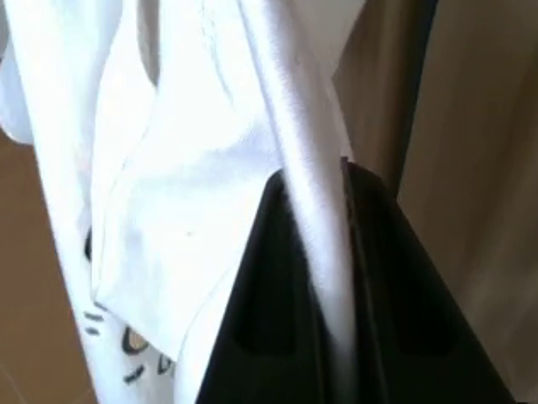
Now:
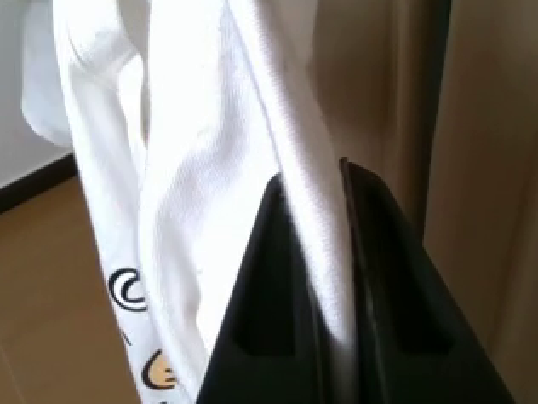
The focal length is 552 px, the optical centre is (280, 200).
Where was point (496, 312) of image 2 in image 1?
[480, 218]
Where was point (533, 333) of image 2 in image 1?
[521, 238]
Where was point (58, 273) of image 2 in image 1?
[1, 196]
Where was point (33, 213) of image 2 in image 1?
out of view
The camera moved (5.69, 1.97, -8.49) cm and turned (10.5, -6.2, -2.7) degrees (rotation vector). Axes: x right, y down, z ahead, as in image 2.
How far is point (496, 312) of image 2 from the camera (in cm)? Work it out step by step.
Match in image 1: (480, 218)
Lens distortion: small
With the camera's turn undone = (480, 218) rotated by (-10.5, 6.2, 2.7) degrees = (553, 336)
Shift in x = 553 - 496 = 57 px
Pixels from centre = 553 - 280 = 273 px
Depth = (focal length * move right - pixels from centre * move ahead) / shift = (552 * 5.69 - 273 * (-8.49)) / 57 = (3140.88 - (-2317.77)) / 57 = 5458.65 / 57 = 95.8 cm
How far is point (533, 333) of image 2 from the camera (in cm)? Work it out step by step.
Match in image 1: (521, 238)
Lens distortion: small
With the camera's turn undone = (521, 238) rotated by (-10.5, 6.2, 2.7) degrees = (601, 361)
Shift in x = 601 - 533 = 68 px
Pixels from centre = 601 - 280 = 321 px
Depth = (focal length * move right - pixels from centre * move ahead) / shift = (552 * 5.69 - 321 * (-8.49)) / 68 = (3140.88 - (-2725.29)) / 68 = 5866.17 / 68 = 86.3 cm
